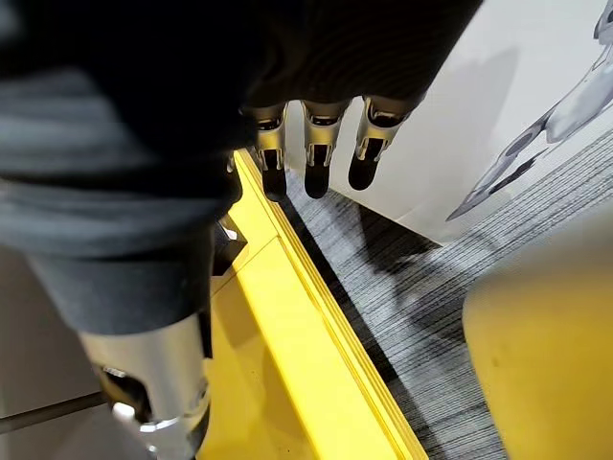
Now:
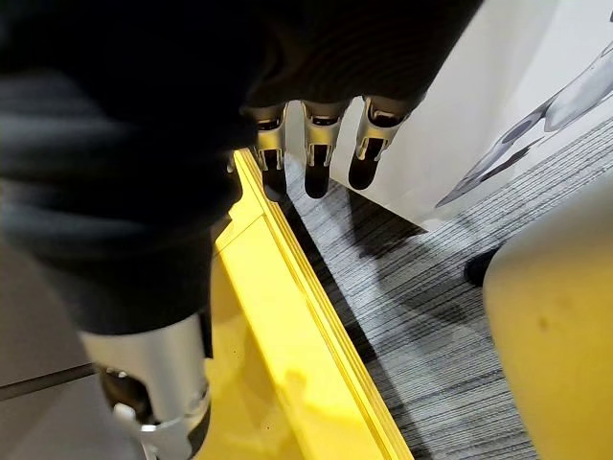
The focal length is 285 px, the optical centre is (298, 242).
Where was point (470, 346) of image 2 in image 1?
hidden
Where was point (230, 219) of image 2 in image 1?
[245, 241]
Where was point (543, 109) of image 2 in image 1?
[542, 122]
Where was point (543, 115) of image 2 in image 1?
[543, 127]
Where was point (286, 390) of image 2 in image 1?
[306, 411]
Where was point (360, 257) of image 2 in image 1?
[374, 274]
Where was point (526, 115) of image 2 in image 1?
[525, 128]
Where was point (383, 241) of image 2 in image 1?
[396, 258]
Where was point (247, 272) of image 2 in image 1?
[264, 292]
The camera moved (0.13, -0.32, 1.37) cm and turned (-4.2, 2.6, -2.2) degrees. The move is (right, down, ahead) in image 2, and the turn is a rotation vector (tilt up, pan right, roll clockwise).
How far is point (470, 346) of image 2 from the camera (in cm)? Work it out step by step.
Same point in image 1: hidden, so can't triangulate
Depth ≈ 49.4 cm
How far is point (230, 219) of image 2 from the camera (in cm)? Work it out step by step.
Same point in image 1: (245, 241)
Lens distortion: small
With the camera's turn undone = (245, 241) rotated by (4.2, -2.6, 2.2) degrees = (232, 218)
Parallax in x = 232 − 230 = 2 px, too small to triangulate
Depth ≈ 50.0 cm
